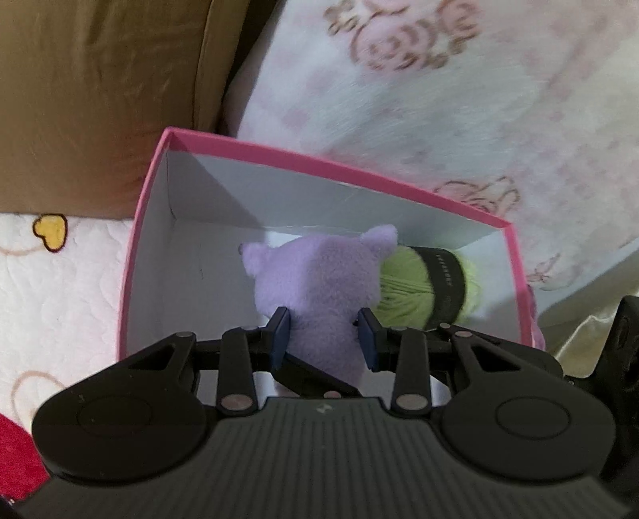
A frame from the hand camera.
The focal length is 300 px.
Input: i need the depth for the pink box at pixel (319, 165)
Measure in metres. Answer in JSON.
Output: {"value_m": 0.162}
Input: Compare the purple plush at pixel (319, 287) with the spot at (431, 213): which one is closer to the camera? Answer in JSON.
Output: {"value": "purple plush at pixel (319, 287)"}
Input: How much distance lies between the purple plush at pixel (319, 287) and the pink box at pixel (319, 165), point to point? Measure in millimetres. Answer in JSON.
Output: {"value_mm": 67}
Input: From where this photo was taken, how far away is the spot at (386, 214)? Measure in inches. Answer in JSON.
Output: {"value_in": 8.5}
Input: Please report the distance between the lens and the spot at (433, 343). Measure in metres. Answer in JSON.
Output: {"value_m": 0.097}
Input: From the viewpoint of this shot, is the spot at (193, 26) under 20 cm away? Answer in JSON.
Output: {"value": true}
